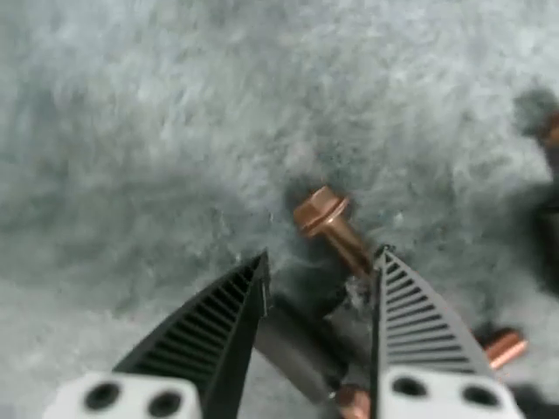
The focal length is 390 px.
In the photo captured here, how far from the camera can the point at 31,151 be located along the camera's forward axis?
5.32 inches

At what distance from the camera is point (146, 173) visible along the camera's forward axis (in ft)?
0.444

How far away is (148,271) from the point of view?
136 mm

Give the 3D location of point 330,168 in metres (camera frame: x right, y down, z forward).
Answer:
(0.017, -0.014, 0.135)

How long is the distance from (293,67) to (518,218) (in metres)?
0.093

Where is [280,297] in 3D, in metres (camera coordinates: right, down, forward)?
(0.000, 0.030, 0.136)

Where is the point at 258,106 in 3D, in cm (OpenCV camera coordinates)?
(-0.8, -3.5, 13.5)

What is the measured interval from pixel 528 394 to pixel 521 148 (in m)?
0.086

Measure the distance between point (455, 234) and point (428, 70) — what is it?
5.7 centimetres

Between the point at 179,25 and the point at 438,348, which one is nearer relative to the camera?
the point at 438,348

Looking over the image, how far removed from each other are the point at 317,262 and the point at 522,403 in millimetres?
89

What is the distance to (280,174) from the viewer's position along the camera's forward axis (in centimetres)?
13.5

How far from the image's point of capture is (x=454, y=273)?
0.136 meters

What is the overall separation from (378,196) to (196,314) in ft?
0.237

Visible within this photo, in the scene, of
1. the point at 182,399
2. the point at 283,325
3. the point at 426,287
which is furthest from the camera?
the point at 283,325

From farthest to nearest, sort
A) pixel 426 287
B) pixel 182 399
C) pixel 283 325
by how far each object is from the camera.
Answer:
pixel 283 325
pixel 426 287
pixel 182 399

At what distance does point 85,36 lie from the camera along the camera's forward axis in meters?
0.135

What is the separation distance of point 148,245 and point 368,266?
0.075 m

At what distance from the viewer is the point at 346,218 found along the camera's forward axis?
0.444ft

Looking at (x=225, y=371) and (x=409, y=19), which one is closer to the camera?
(x=225, y=371)

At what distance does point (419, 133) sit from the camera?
13.5 centimetres

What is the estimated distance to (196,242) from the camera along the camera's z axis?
136 millimetres

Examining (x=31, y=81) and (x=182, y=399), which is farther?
(x=31, y=81)
